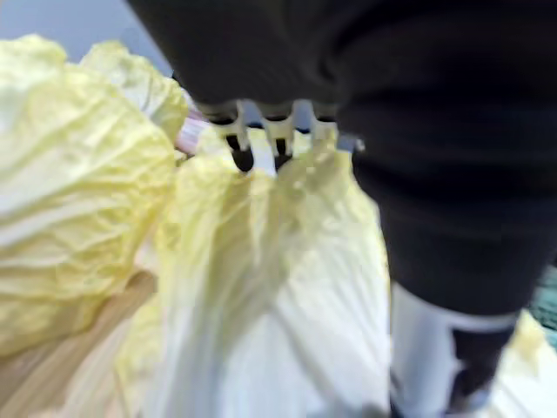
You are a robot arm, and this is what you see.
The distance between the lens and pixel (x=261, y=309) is 4.9 in.
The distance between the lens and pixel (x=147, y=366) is 4.5 in.
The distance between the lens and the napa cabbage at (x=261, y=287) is 5.1 in.
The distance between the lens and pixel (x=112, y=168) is 5.6 in.
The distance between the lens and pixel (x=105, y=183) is 5.5 in.
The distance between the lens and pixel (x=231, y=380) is 4.2 in.
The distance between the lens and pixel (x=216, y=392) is 4.1 in.
